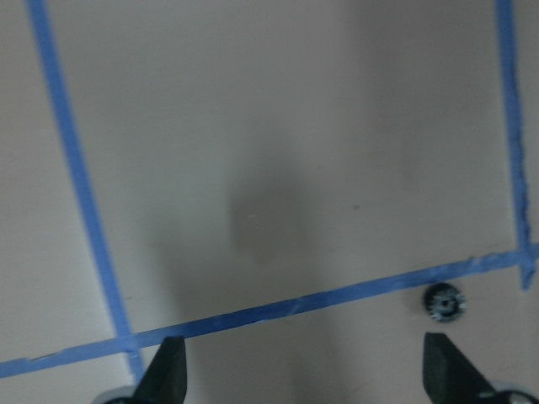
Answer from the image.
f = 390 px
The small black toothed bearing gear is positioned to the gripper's right.
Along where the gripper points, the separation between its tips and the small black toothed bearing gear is 0.07m.
